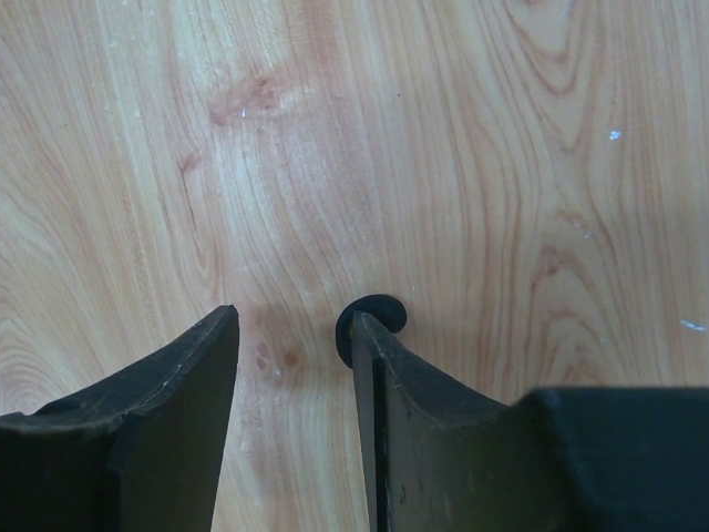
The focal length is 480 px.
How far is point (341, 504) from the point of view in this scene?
0.173 metres

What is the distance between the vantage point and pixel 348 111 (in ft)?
0.522

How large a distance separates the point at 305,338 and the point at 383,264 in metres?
0.038

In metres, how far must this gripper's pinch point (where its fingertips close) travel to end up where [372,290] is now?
0.031

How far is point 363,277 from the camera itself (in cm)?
16.4

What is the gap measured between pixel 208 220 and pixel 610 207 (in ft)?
0.435

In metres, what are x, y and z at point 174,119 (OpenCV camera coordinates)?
(-0.064, -0.052, 0.164)

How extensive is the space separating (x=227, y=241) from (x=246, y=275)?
0.014 m

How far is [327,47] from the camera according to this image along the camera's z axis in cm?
15.8

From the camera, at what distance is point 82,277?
0.173m

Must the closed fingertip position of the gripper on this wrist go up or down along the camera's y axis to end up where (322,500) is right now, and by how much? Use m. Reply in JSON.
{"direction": "down", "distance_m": 0.068}

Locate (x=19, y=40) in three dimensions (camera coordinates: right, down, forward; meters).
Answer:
(-0.126, -0.085, 0.166)

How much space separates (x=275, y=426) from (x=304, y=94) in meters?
0.118

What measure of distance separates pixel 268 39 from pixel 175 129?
0.148 feet

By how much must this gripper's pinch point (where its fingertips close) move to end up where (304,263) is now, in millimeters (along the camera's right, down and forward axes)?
(2, -18, 17)

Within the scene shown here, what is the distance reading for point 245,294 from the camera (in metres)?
0.168

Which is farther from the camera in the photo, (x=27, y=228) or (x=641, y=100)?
(x=27, y=228)

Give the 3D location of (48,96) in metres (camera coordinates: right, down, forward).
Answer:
(-0.115, -0.063, 0.167)

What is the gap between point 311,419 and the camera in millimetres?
171

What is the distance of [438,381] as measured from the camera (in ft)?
0.294

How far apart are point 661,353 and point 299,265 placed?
0.392 ft

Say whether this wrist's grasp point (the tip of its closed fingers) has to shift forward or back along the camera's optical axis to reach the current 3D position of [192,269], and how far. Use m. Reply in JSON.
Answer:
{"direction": "forward", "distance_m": 0.021}

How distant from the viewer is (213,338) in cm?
11.2
